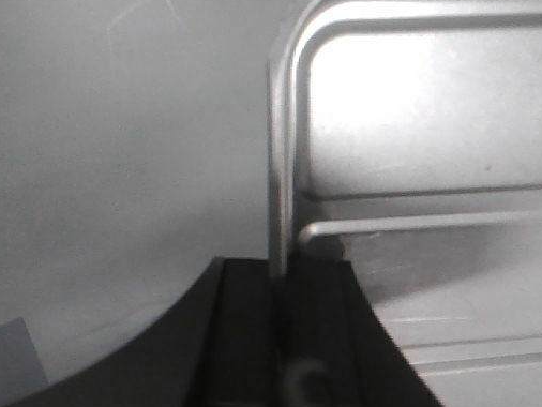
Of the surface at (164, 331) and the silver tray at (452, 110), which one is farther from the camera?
silver tray at (452, 110)
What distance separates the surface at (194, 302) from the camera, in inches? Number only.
3.8
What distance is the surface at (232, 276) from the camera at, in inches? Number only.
4.3
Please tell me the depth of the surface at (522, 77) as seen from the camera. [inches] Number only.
4.8
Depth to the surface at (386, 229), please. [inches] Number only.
5.2
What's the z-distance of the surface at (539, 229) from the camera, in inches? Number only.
5.4
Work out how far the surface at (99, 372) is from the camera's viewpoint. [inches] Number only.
2.9
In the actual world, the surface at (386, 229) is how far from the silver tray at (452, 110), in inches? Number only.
1.3
